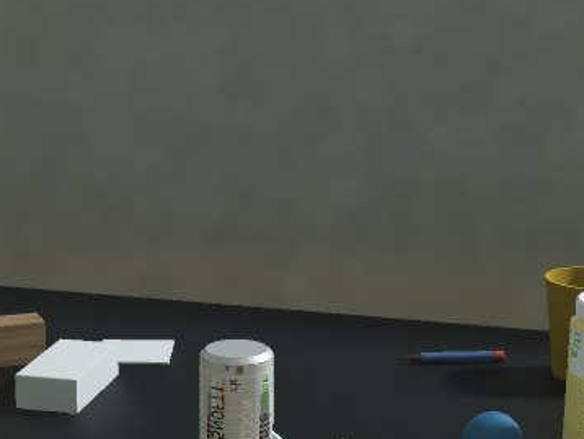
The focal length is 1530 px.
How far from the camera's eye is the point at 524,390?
56.31 inches

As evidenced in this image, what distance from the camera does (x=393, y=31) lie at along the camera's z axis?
1761 millimetres

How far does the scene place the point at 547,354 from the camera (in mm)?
1542

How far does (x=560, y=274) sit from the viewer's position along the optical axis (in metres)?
1.494

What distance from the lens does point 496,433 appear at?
1.207 metres
